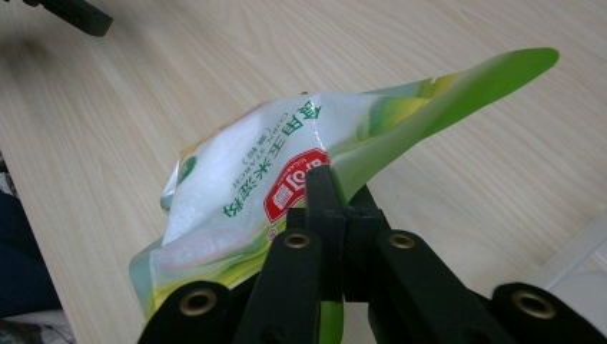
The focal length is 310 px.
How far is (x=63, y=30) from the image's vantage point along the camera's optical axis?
326 mm

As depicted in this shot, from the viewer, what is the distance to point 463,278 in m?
0.214

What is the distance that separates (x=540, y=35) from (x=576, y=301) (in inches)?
9.44

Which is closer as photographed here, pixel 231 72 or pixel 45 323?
pixel 45 323

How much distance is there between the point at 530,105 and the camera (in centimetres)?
26.6

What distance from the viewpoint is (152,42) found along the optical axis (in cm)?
31.6

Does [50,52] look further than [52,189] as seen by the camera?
Yes

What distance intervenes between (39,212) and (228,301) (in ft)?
0.901

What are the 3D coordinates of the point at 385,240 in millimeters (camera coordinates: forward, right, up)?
(73, 19, -16)

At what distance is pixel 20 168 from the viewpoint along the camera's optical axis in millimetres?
264

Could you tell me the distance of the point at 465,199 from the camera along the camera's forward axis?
0.235 meters

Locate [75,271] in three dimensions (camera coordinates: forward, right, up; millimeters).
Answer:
(229, -169, -74)

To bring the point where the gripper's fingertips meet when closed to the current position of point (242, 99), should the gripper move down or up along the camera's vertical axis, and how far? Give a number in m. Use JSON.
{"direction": "up", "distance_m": 0.072}

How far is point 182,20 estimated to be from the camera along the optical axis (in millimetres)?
325

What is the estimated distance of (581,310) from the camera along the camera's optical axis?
20.4 cm

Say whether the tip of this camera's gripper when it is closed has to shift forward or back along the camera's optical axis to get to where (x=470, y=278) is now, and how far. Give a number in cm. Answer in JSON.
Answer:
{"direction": "forward", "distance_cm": 10.2}

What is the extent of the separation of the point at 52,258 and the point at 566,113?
429mm

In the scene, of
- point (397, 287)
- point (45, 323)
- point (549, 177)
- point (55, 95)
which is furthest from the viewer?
point (55, 95)

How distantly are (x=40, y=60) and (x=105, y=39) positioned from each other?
0.065 metres

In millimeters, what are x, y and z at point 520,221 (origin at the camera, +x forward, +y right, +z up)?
(227, 160, -37)

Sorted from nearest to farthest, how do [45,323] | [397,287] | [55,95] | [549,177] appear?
[397,287] < [45,323] < [549,177] < [55,95]

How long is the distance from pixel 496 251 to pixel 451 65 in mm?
168

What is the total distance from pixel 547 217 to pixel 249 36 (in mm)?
301

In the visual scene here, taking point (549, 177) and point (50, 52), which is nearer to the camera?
point (549, 177)

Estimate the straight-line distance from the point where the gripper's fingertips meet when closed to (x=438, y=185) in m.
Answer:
0.161

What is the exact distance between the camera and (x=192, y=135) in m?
0.272

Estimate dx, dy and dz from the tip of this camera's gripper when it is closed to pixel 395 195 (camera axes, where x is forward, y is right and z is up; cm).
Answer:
(12.7, 6.3, -1.2)
